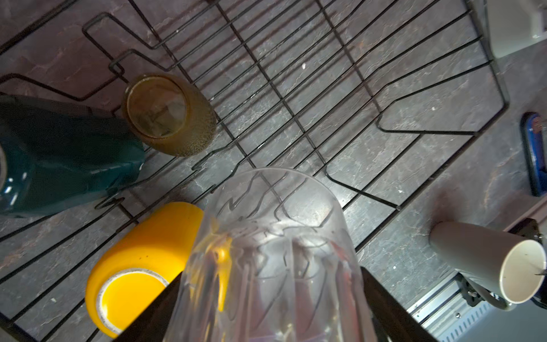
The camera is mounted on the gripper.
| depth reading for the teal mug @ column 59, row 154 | 12.2 centimetres |
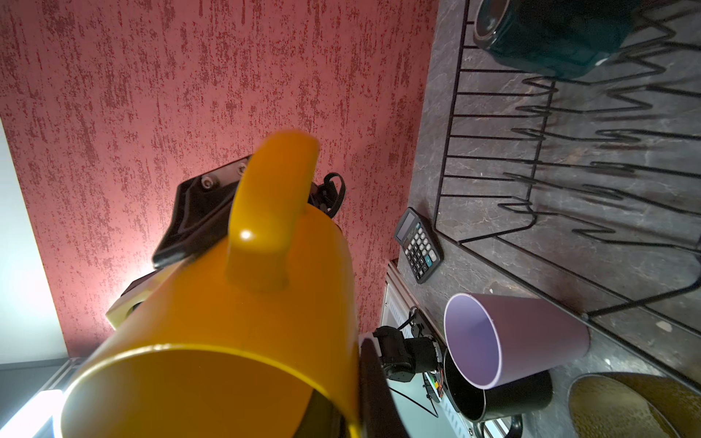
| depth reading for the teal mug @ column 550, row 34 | 21.7 centimetres |
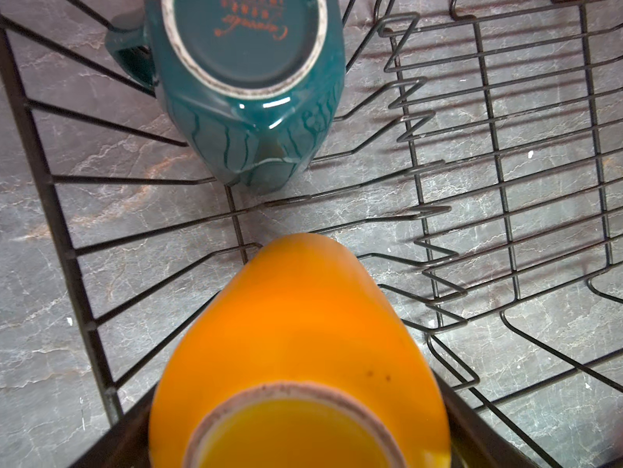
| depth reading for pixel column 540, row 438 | 29.7 centimetres |
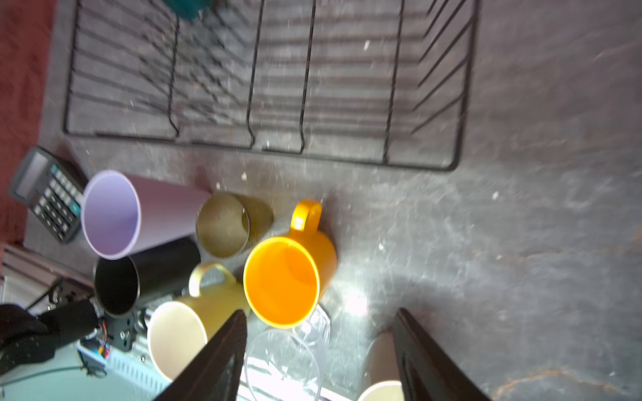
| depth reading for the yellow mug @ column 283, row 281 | 28.9 centimetres |
